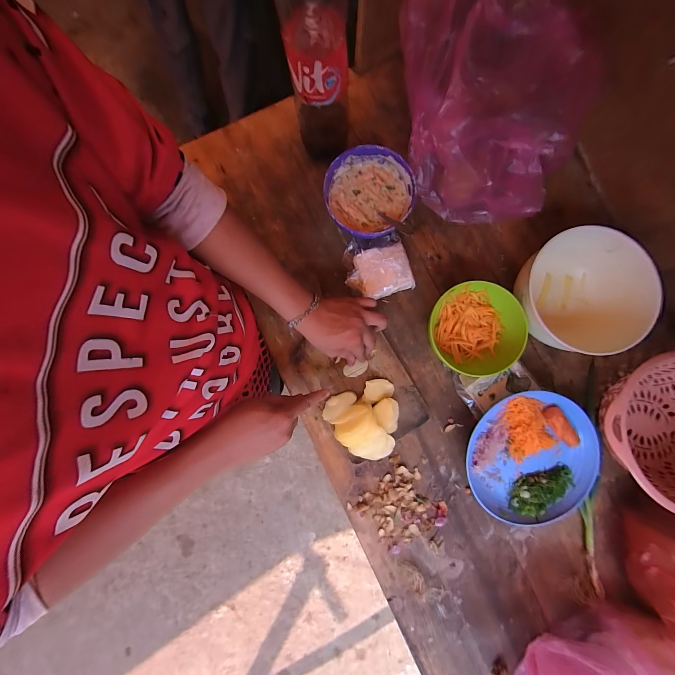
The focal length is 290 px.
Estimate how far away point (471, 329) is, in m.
0.45
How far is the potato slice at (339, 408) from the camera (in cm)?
50.3
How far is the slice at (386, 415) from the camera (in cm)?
49.9
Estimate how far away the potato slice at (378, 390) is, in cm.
50.8
